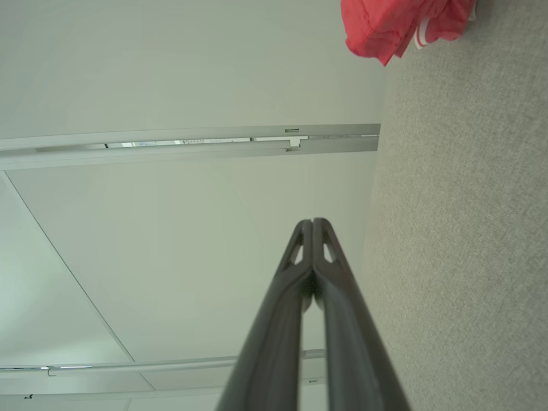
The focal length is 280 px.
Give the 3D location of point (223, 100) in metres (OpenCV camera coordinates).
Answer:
(-0.111, -0.231, 0.631)

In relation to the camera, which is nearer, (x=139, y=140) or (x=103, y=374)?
(x=139, y=140)

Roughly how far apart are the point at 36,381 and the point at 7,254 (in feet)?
2.21

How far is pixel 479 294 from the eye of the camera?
0.18 meters

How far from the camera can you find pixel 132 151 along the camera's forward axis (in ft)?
2.27

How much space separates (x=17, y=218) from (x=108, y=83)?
47.4 centimetres

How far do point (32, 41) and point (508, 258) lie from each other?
842 mm

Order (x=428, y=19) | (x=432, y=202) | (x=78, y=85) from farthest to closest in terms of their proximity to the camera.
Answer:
(x=78, y=85) → (x=432, y=202) → (x=428, y=19)

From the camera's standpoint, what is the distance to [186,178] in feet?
2.38

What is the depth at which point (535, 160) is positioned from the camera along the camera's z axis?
5.07 inches

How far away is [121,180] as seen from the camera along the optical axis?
0.73 meters

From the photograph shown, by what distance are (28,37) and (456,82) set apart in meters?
0.78

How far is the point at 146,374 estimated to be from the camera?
111.9 centimetres

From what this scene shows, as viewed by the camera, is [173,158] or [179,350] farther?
[179,350]

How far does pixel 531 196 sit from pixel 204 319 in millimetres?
1005

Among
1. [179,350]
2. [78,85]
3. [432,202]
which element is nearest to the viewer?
[432,202]

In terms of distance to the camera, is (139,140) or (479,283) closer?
(479,283)

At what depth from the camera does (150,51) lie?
22.98 inches

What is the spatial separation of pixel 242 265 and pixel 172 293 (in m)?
0.25

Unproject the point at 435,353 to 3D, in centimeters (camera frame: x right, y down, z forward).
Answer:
(14.7, 13.6, 24.1)

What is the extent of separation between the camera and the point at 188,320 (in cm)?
98.1

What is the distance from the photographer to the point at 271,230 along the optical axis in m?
0.80

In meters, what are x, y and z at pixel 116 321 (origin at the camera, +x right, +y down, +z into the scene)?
(-0.528, 0.392, 0.988)
